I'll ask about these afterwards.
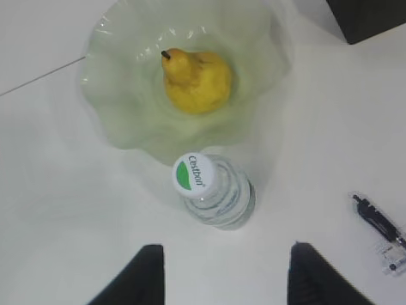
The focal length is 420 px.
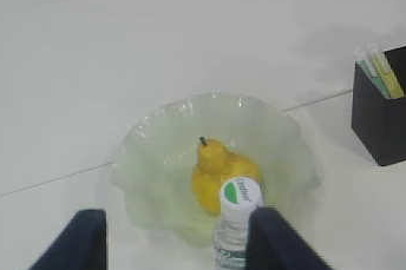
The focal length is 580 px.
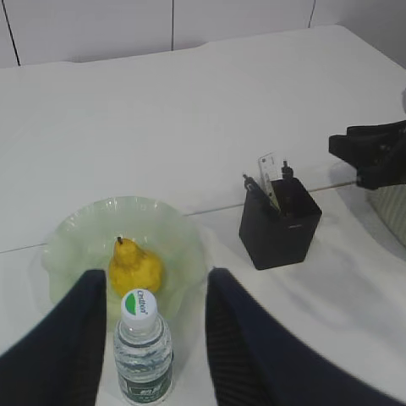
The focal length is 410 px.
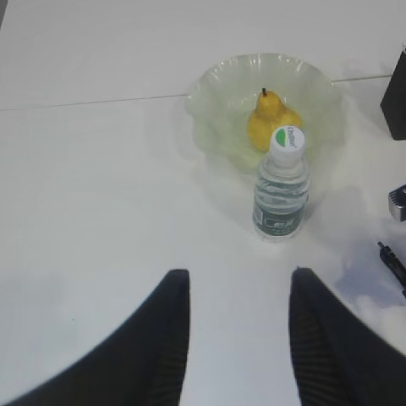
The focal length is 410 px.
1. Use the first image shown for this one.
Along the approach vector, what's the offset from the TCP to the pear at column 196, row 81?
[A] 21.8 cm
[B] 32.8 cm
B
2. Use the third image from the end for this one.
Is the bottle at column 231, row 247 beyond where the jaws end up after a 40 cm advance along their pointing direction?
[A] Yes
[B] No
B
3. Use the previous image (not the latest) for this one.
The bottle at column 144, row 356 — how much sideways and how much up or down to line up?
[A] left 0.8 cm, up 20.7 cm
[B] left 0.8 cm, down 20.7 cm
B
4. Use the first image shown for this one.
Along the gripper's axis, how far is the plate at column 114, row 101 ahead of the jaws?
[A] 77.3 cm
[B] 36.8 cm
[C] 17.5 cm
B
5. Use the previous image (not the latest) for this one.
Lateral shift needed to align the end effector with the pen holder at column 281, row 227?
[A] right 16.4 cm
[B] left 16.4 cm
A
